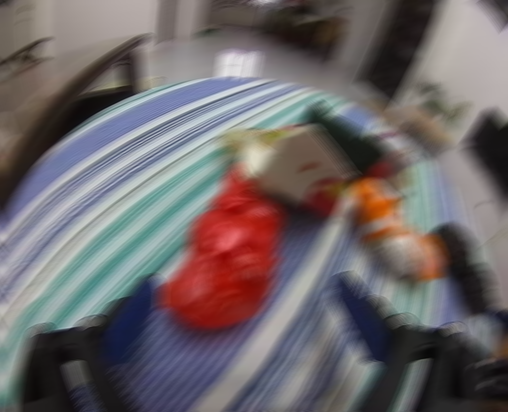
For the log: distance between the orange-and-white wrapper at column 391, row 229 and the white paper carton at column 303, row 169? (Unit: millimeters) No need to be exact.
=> 85 mm
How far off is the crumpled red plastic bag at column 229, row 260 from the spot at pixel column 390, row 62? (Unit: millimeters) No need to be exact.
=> 3068 mm
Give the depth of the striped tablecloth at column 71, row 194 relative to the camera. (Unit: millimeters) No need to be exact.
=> 131 mm
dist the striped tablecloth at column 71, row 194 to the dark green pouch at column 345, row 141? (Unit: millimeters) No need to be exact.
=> 239 mm
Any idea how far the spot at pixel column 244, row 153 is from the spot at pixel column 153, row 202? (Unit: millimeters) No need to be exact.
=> 75 mm
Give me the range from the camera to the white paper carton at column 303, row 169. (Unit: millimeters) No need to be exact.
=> 125 mm
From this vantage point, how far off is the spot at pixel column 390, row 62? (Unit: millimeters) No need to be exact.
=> 1837 mm
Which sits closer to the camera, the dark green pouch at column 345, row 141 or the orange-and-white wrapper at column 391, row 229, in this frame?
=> The orange-and-white wrapper
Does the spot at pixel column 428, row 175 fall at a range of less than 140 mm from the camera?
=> Nope
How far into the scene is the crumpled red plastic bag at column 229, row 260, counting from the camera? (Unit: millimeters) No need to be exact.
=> 97 mm
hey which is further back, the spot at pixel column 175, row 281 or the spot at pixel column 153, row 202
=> The spot at pixel column 153, row 202
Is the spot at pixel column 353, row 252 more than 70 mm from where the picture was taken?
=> Yep
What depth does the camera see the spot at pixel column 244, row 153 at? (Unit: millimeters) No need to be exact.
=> 130 mm
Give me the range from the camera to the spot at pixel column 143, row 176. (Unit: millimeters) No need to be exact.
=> 158 mm
